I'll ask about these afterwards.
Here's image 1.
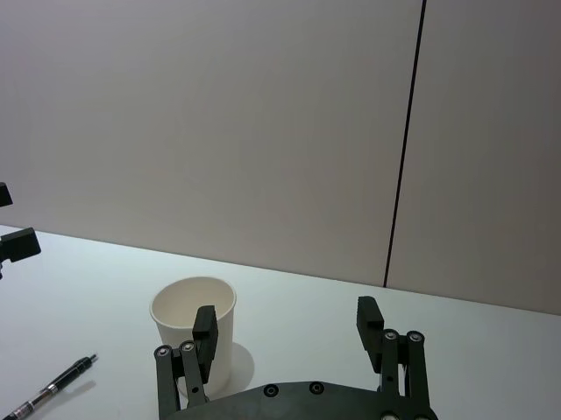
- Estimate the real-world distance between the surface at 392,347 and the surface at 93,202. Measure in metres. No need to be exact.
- ~0.68 m
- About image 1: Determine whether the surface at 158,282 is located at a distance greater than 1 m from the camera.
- nope
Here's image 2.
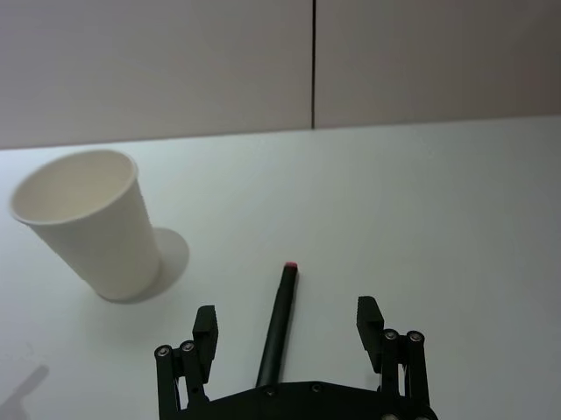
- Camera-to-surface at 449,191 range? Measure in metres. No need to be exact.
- ~0.39 m
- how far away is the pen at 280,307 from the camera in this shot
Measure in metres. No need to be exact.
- ~0.29 m
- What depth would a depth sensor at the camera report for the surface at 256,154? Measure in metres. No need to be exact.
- ~0.45 m
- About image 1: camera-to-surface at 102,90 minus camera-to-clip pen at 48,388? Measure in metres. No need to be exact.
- ~0.19 m
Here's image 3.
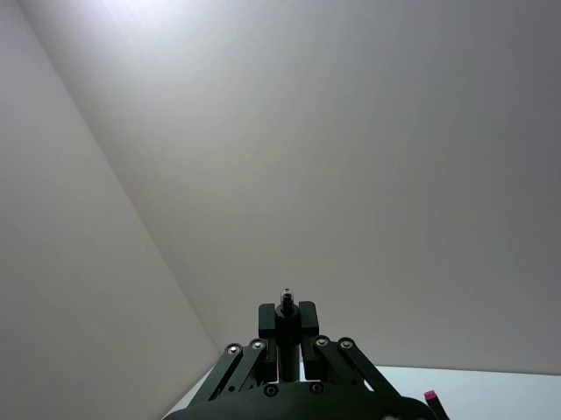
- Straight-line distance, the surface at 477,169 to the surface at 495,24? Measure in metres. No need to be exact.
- ~0.16 m
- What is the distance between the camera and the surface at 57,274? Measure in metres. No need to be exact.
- ~0.70 m
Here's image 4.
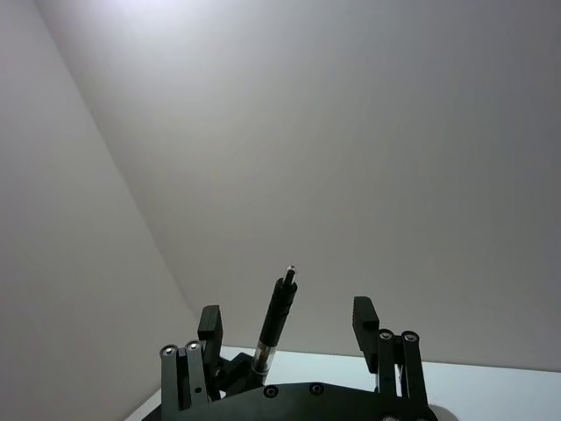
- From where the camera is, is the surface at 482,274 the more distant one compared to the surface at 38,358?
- nope
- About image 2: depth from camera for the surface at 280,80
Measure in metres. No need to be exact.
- ~0.44 m
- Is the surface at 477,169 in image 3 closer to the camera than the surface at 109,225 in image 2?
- nope
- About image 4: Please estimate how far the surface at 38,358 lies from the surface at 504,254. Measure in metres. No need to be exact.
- ~0.82 m
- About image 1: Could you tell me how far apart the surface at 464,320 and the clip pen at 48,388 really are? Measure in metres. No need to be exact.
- ~0.52 m
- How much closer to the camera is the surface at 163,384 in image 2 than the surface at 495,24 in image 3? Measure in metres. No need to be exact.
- 0.22 m
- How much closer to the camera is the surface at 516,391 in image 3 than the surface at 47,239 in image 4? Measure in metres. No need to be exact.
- 0.22 m
